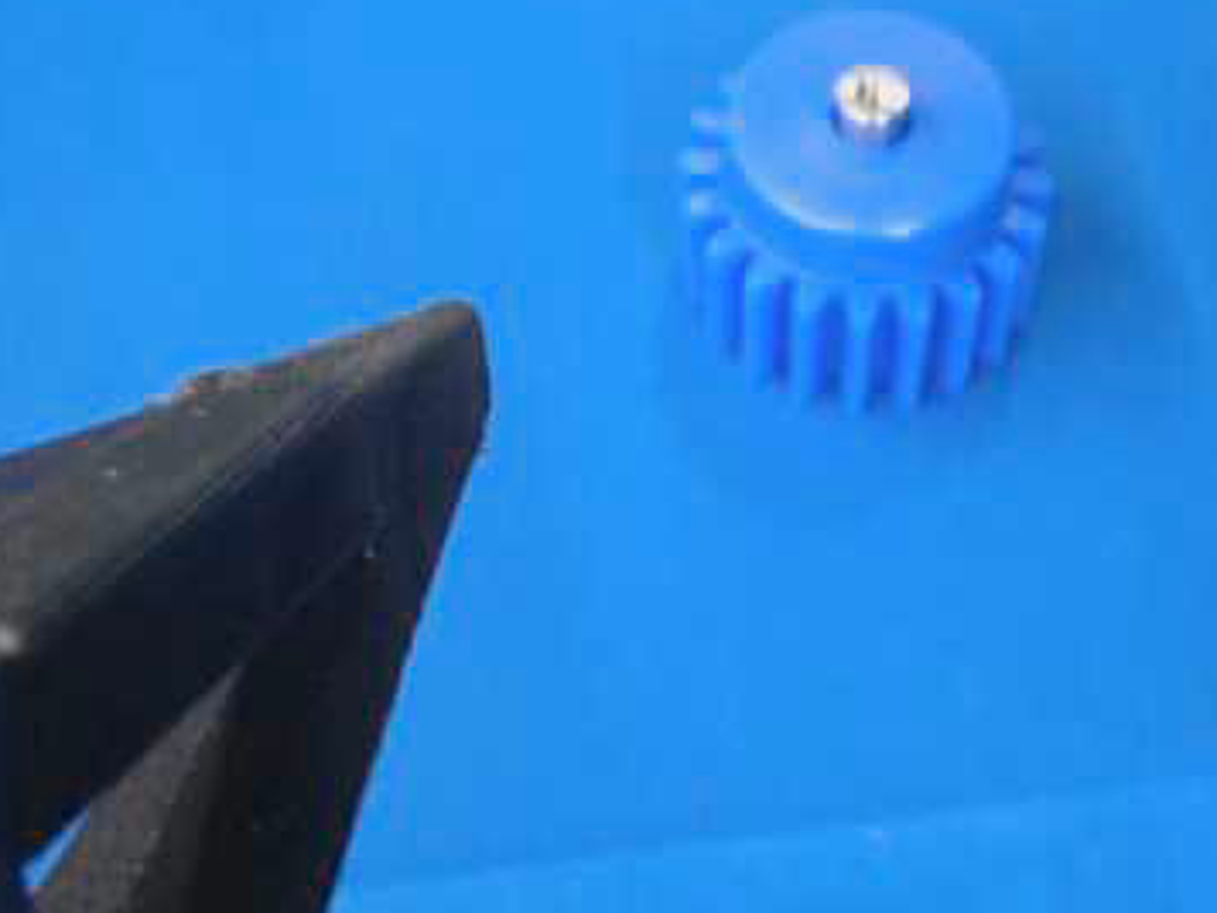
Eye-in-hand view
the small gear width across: 6.3 cm
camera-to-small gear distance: 36.1 cm
